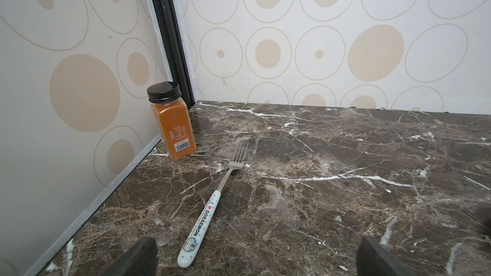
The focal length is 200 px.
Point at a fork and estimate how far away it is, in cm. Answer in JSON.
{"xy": [191, 245], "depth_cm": 20.1}
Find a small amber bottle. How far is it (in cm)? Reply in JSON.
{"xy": [169, 106], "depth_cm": 28.0}
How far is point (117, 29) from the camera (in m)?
0.34
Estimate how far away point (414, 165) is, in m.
0.29
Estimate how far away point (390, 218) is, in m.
0.23
